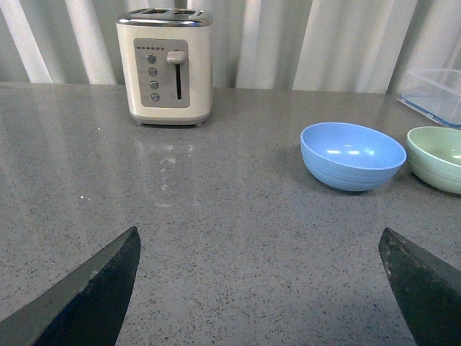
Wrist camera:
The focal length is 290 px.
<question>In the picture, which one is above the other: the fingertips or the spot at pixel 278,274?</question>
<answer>The fingertips</answer>
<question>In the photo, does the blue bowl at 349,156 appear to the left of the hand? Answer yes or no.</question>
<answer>No</answer>
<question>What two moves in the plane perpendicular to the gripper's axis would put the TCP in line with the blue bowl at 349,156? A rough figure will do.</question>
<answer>Right 0.17 metres; down 0.12 metres</answer>
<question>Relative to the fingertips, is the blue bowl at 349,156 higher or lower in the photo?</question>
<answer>Higher</answer>
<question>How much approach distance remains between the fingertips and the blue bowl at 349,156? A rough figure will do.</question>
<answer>0.30 metres</answer>
